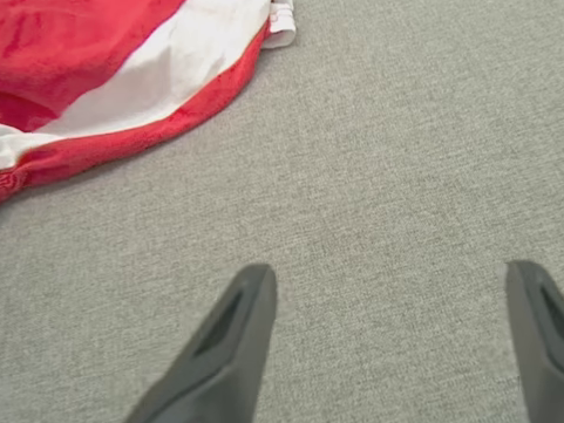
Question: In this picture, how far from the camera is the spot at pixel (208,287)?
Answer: about 225 mm

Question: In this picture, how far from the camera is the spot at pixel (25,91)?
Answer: about 283 mm

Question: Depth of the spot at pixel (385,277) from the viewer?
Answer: about 208 mm

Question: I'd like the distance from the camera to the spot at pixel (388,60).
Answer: about 295 mm

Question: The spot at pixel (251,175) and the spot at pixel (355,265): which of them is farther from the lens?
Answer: the spot at pixel (251,175)

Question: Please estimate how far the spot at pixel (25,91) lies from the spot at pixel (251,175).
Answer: about 111 mm

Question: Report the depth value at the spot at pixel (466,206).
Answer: about 217 mm

